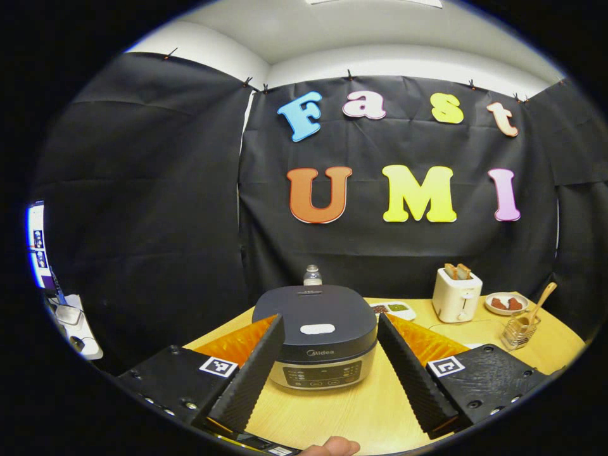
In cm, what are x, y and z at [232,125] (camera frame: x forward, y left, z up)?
(92.3, 41.2, 62.5)

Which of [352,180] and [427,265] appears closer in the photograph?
[427,265]

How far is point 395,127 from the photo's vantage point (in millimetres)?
781

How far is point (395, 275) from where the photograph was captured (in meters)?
0.776

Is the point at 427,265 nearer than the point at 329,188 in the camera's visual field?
Yes

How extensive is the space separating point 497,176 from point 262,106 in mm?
1325

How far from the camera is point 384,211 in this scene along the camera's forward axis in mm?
806

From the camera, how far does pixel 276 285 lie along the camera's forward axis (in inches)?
37.89

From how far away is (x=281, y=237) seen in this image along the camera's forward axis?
93.8cm

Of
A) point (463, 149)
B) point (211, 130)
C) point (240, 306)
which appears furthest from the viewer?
point (240, 306)

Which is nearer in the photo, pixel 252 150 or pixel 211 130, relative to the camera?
pixel 211 130

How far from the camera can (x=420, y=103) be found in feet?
2.360

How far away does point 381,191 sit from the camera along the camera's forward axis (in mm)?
815

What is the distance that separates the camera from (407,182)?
772 millimetres

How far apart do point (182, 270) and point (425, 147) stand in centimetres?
125.5

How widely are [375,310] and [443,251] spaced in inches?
16.48

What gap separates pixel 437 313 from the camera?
486 mm

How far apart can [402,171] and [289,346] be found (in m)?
0.854

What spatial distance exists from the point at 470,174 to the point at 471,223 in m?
0.256

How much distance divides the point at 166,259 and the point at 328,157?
0.890 metres

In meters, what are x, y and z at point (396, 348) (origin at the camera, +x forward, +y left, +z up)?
(0.089, -0.051, -0.081)

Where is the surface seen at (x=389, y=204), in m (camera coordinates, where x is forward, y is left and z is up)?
(0.800, -0.362, 0.114)

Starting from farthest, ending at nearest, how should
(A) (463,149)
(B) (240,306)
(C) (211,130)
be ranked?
(B) (240,306), (C) (211,130), (A) (463,149)
